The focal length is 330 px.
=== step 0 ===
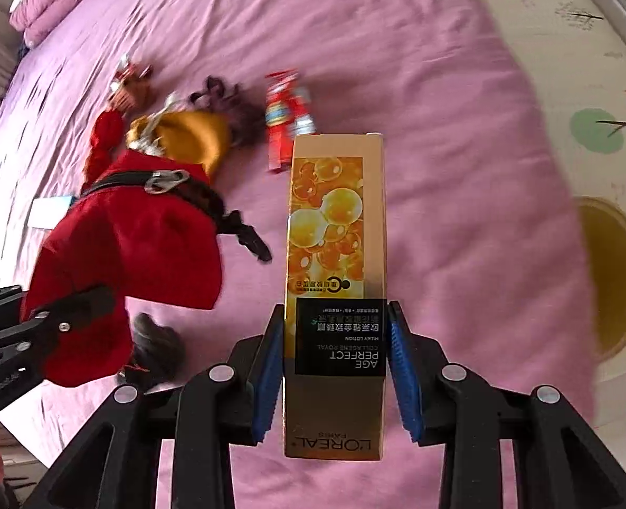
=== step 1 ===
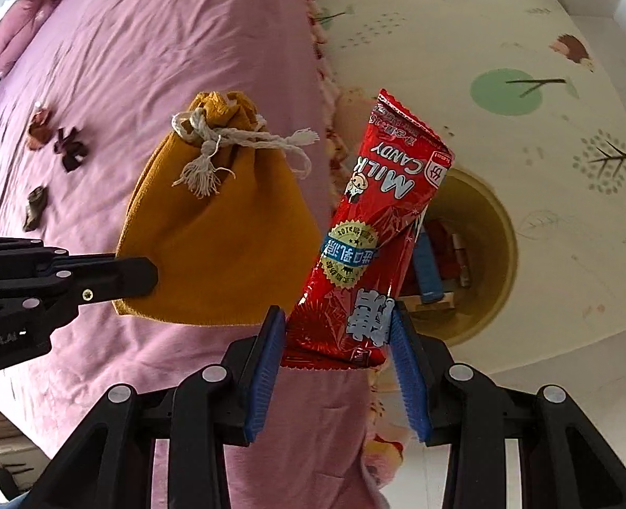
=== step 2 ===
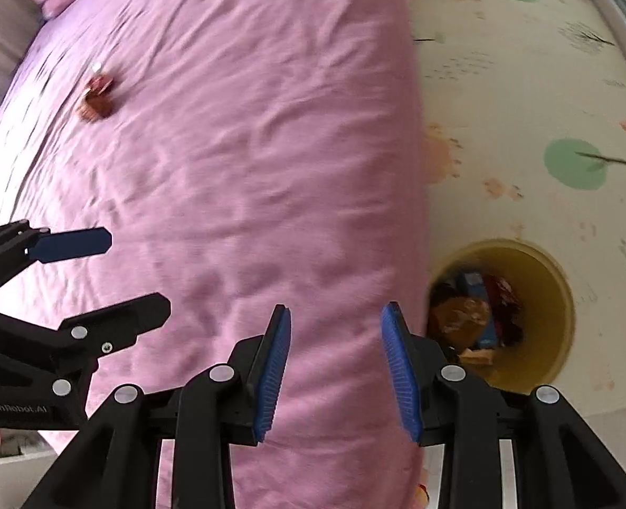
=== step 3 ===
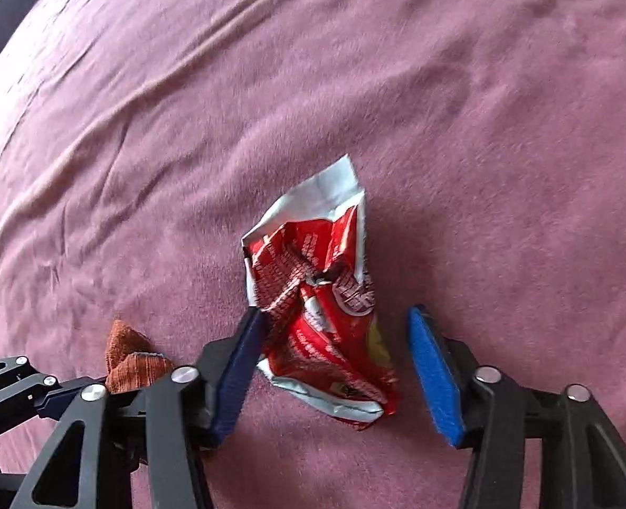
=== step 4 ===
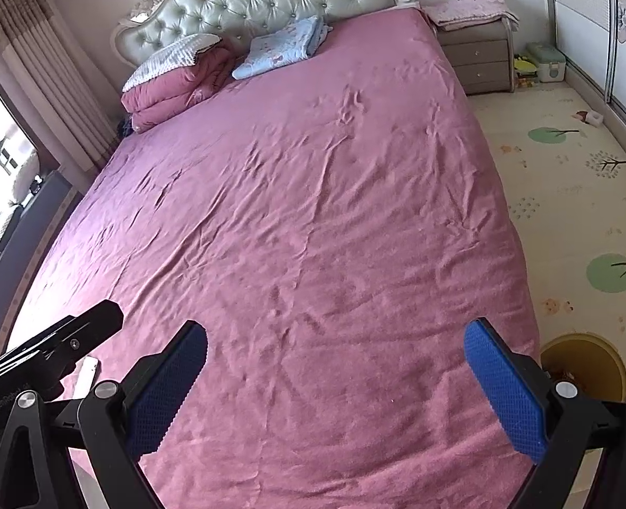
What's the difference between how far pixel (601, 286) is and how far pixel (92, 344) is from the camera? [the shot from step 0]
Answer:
33.0 cm
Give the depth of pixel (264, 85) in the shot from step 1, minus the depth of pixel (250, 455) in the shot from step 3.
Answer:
18.6 cm
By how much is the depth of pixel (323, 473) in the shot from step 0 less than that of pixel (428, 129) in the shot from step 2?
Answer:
54.9 cm
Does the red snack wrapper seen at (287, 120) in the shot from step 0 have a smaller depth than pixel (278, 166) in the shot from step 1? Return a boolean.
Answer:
false
